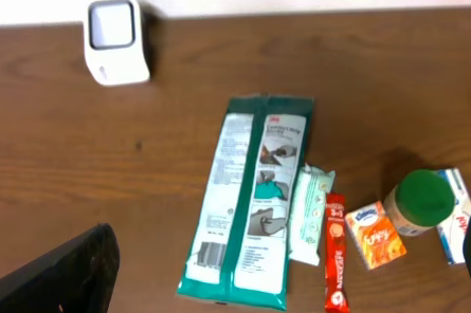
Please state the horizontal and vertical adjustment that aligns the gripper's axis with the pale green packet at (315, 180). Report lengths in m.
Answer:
Right 0.043 metres; down 0.199 metres.
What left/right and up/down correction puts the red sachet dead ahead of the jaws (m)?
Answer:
Right 0.062 metres; down 0.284 metres.
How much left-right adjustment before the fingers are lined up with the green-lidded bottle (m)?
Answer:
Right 0.160 metres.
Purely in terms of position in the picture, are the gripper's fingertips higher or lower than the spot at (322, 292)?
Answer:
Higher.
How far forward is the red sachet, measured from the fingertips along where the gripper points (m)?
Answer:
0.231 metres.
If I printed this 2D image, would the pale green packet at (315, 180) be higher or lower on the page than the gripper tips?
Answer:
Higher.
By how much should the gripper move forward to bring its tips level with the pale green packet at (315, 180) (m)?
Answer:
0.332 metres.
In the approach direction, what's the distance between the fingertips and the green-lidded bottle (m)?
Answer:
0.261 metres.
